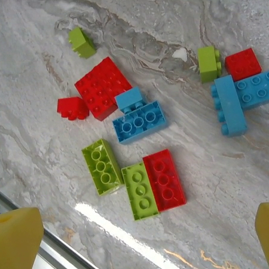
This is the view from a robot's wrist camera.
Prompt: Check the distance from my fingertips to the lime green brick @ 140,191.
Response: Approx. 19.2 cm

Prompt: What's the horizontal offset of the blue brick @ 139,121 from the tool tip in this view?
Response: Left: 0.8 cm

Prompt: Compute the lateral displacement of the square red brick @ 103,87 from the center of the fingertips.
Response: Left: 5.7 cm

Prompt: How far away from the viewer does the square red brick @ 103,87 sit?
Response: Approx. 31.4 cm

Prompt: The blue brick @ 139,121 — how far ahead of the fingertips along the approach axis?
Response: Approx. 20.0 cm

